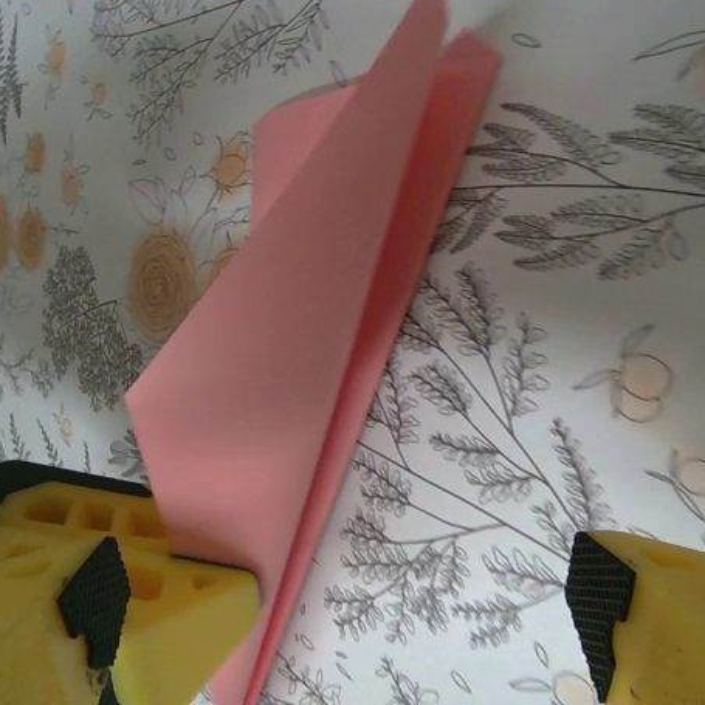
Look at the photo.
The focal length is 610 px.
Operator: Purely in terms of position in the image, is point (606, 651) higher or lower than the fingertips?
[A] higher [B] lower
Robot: B
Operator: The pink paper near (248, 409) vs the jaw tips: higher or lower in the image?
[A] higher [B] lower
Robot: A
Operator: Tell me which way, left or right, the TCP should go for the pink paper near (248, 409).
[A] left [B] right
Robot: A
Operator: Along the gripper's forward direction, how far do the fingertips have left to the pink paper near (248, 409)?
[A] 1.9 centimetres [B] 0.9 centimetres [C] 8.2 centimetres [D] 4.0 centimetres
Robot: D
